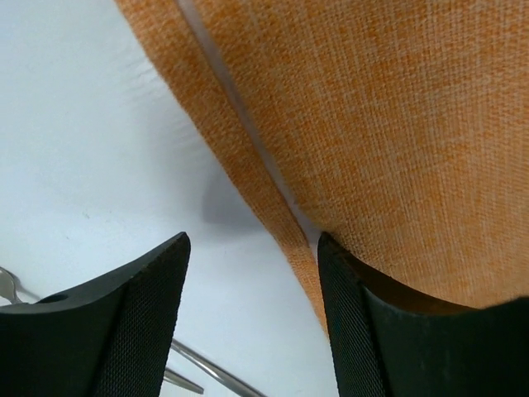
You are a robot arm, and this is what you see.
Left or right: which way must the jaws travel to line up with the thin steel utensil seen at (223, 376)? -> Left.
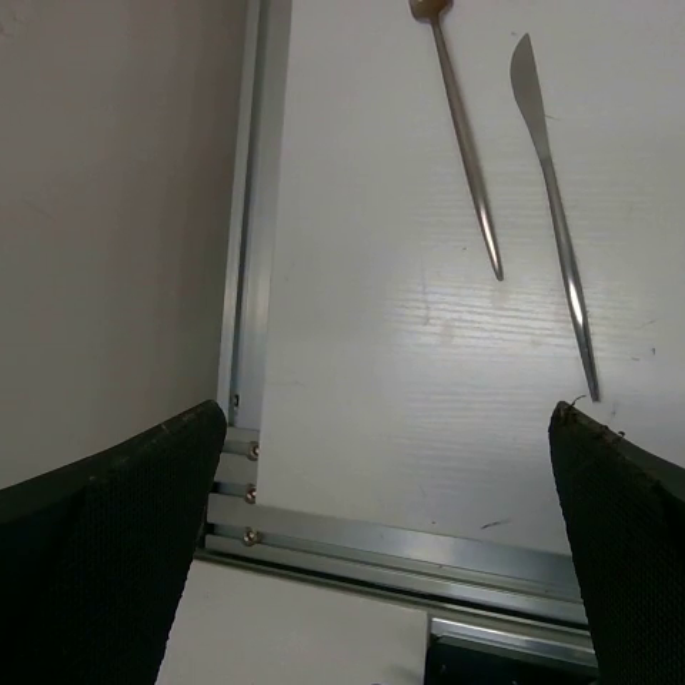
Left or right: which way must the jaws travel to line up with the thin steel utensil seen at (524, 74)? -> Right.
